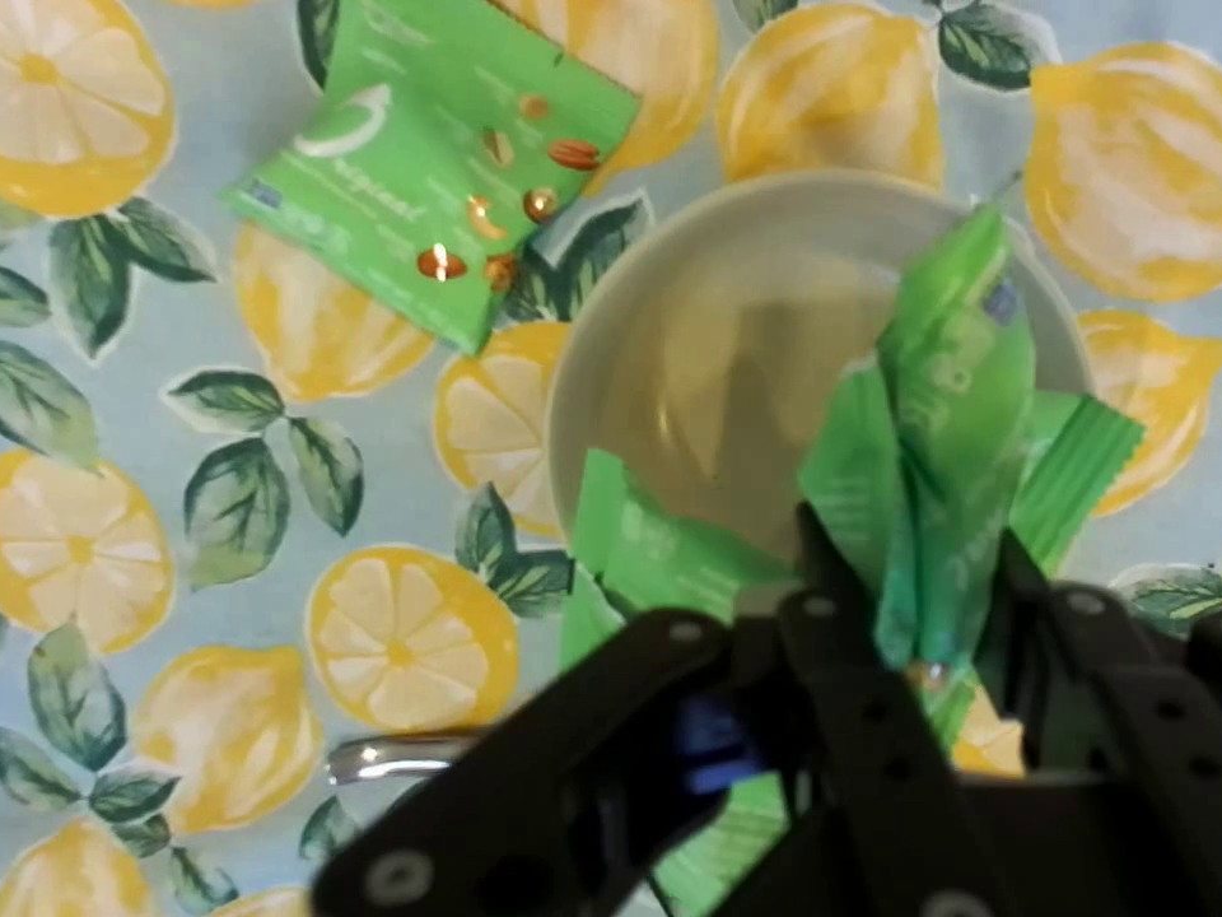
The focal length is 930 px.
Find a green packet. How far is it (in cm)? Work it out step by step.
Pixel: (467, 125)
Endpoints: (326, 85), (545, 220)
Size in pixels = sqrt((545 - 326)^2 + (220 - 85)^2) = 257 px
Physical size: about 7.3 cm
Depth = focal length * physical size / size in pixels = 930 * 7.3 / 257 = 26.4 cm
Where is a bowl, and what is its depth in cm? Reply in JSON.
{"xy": [733, 310], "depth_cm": 29.4}
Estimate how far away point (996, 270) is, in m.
0.14
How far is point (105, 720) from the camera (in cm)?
34.8
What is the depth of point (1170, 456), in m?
0.31
